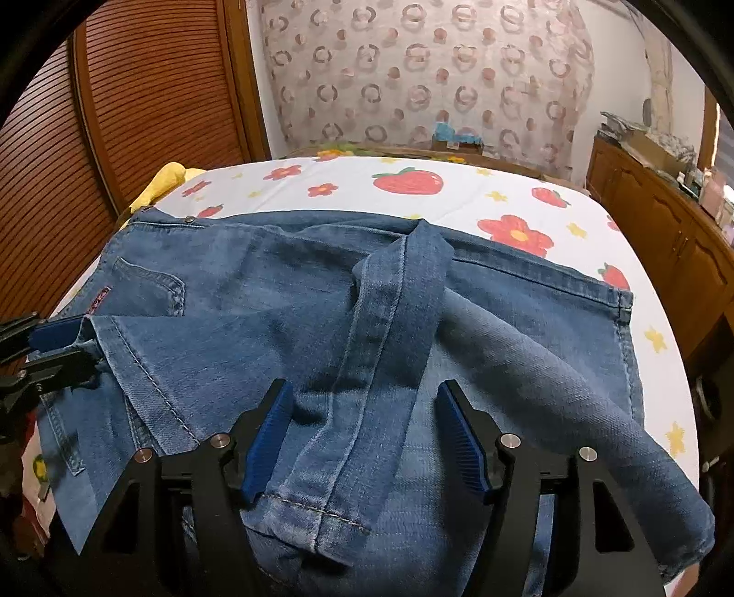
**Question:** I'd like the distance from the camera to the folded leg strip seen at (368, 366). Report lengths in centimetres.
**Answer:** 10.6

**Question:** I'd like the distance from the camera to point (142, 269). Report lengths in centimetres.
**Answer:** 15.8

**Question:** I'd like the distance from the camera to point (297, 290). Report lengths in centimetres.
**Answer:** 14.3

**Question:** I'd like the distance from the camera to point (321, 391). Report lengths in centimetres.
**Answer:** 10.7

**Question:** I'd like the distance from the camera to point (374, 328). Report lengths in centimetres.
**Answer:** 10.7

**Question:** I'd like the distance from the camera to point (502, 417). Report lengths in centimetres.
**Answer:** 10.0

